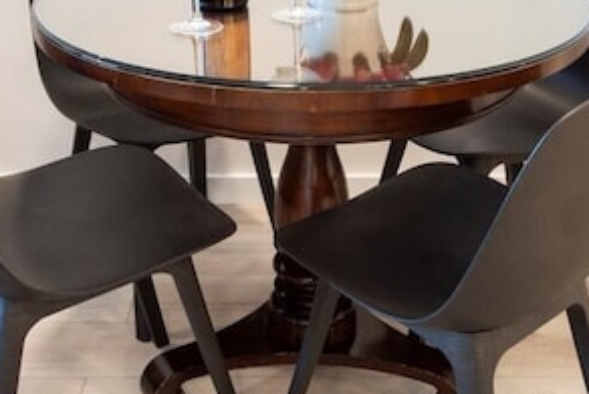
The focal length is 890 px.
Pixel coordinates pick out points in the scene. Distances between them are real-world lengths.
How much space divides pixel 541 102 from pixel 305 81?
3.09 ft

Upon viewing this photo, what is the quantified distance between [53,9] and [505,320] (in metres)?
0.87

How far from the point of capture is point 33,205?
151cm

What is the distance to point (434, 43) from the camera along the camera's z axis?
4.37 ft

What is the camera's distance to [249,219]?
2465 millimetres

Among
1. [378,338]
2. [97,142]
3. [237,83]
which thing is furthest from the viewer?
[97,142]

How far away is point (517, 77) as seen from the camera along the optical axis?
1.25m

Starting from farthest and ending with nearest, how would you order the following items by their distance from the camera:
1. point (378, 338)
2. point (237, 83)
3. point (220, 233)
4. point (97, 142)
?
point (97, 142)
point (378, 338)
point (220, 233)
point (237, 83)

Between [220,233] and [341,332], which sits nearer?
[220,233]

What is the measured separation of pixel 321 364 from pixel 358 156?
0.89 metres

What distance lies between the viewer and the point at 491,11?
1476 mm

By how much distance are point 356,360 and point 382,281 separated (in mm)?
448

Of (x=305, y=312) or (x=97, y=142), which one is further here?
(x=97, y=142)

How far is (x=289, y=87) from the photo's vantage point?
3.84ft

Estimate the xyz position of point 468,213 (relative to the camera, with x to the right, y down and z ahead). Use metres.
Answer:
(0.29, 0.03, 1.49)

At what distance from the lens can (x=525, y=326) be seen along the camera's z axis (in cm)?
127

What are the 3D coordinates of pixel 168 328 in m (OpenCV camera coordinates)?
(-0.28, 0.29, 2.01)

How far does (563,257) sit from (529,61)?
0.93 ft

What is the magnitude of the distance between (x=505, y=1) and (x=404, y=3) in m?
0.17

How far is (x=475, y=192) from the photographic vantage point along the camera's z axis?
155cm

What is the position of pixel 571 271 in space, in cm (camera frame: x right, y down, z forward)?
(38, 10, 123)

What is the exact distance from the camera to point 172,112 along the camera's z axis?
1.33 meters

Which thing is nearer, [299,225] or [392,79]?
[392,79]
